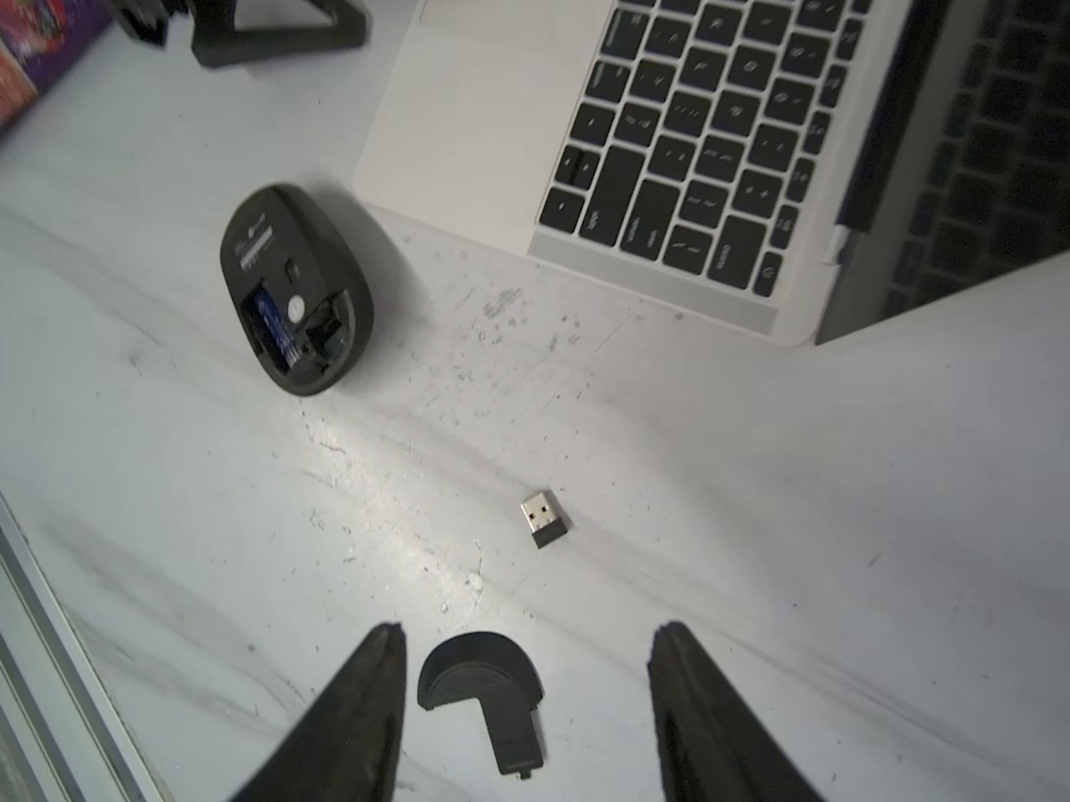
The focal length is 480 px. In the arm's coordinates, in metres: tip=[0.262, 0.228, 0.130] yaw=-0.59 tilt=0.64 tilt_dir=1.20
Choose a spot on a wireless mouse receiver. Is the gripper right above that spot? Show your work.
Wireless mouse receiver: at (545, 520)
Spot straight below the gripper: (575, 546)
Offset right in the image ≈ -0.012 m
Offset up in the image ≈ 0.010 m
Image right, in the arm's axes = (cos(yaw), sin(yaw)) = (cos(-0.59), sin(-0.59)) = (0.831, -0.556)
Image up, in the arm's axes = (-sin(yaw), cos(yaw)) = (0.556, 0.831)
Move = offset right × image right + offset up × image up = -0.012 × (0.831, -0.556) + 0.010 × (0.556, 0.831) = (-0.004, 0.015) m
Target = tip + move = (0.262, 0.228) + (-0.004, 0.015) = (0.258, 0.243) m
Length of the move = √((-0.004)² + 0.015²) = 0.016 m
Lined up (within 0.02 m)? 0.016 < 0.02, so yes
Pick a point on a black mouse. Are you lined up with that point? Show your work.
Black mouse: at (297, 290)
Spot straight below the gripper: (575, 546)
Offset right in the image ≈ -0.120 m
Offset up in the image ≈ 0.104 m
Image right, in the arm's axes = (cos(yaw), sin(yaw)) = (cos(-0.59), sin(-0.59)) = (0.831, -0.556)
Image up, in the arm's axes = (-sin(yaw), cos(yaw)) = (0.556, 0.831)
Move = offset right × image right + offset up × image up = -0.120 × (0.831, -0.556) + 0.104 × (0.556, 0.831) = (-0.042, 0.153) m
Target = tip + move = (0.262, 0.228) + (-0.042, 0.153) = (0.220, 0.381) m
Length of the move = √((-0.042)² + 0.153²) = 0.159 m
Lined up (within 0.02 m)? 0.159 ≥ 0.02, so no
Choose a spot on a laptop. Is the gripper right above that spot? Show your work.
Laptop: at (478, 98)
Spot straight below the gripper: (575, 546)
Offset right in the image ≈ -0.045 m
Offset up in the image ≈ 0.200 m
Image right, in the arm's axes = (cos(yaw), sin(yaw)) = (cos(-0.59), sin(-0.59)) = (0.831, -0.556)
Image up, in the arm's axes = (-sin(yaw), cos(yaw)) = (0.556, 0.831)
Move = offset right × image right + offset up × image up = -0.045 × (0.831, -0.556) + 0.200 × (0.556, 0.831) = (0.074, 0.191) m
Target = tip + move = (0.262, 0.228) + (0.074, 0.191) = (0.336, 0.419) m
Length of the move = √(0.074² + 0.191²) = 0.205 m
Lined up (within 0.02 m)? 0.205 ≥ 0.02, so no
